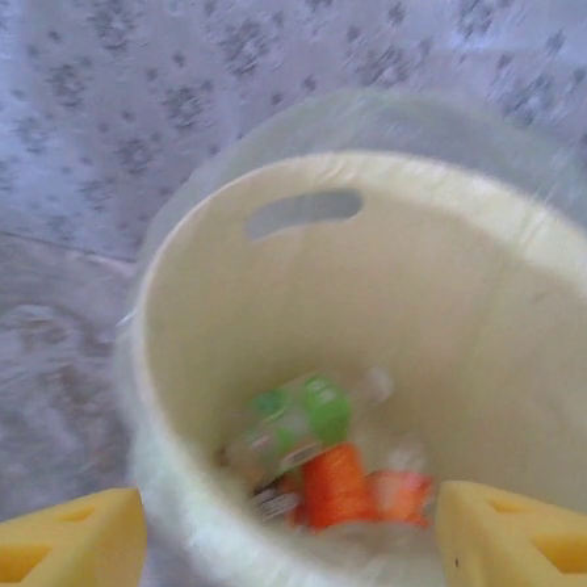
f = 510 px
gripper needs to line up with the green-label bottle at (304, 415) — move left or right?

right

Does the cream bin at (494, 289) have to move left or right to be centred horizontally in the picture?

left

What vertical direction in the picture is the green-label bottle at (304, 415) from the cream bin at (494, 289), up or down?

down

